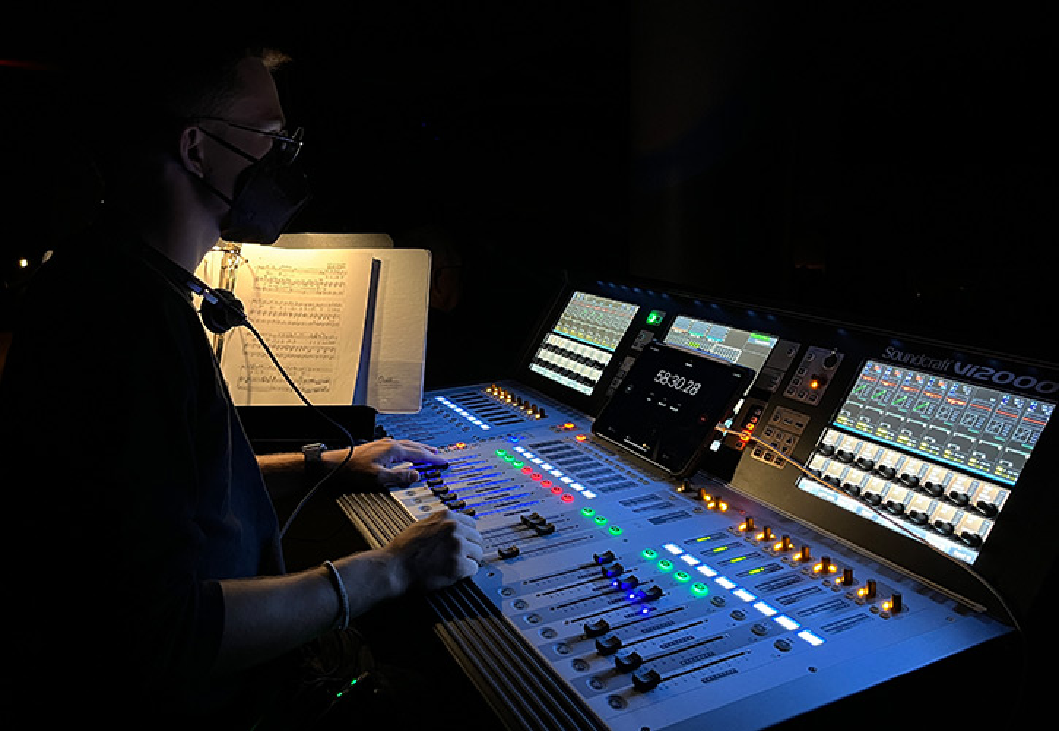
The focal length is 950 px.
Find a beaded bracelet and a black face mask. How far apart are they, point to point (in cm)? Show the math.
Beaded bracelet: at (341, 595), depth ≈ 101.4 cm
Black face mask: at (263, 199), depth ≈ 118.4 cm
Offset in the image plane ≈ 47.2 cm
Depth offset = 118.4 − 101.4 = 17.0 cm
Straight-line distance = √(offset in the image plane² + depth offset²) = √(47.2² + 17.0²) = 50.2 cm
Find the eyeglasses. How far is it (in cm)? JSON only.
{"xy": [278, 139], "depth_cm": 118.4}
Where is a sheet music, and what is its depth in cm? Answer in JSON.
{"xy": [297, 323], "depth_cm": 169.4}
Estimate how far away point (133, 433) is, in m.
0.88
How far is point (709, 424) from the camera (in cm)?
133.8
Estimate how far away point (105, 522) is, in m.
0.85
